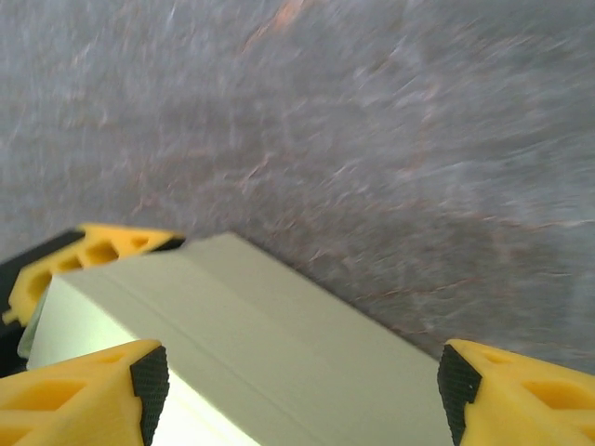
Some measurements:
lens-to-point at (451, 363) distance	3.4 inches
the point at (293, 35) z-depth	7.2 inches
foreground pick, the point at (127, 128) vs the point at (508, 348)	the point at (508, 348)
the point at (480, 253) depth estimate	6.1 inches
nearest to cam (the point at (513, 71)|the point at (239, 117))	the point at (513, 71)
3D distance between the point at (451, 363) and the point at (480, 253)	3.3 inches
